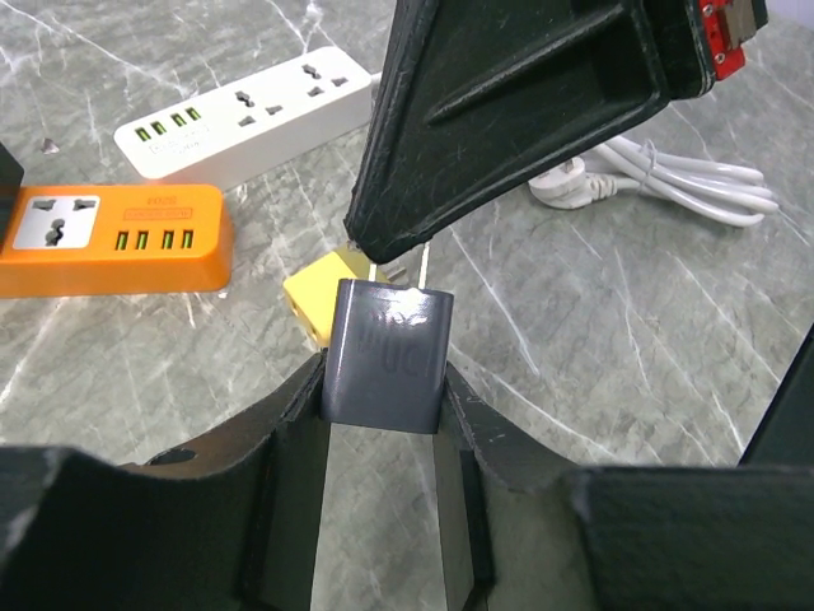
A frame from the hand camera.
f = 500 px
Working rightmost-first in the camera view, which should be grasped before the other, the grey plug or the orange power strip? The grey plug
With pixel x growing to the right, is the x of the grey plug minus the x of the orange power strip negative or positive? Positive
Does a band rising from the image's bottom edge touch the orange power strip before it touches the grey plug? No
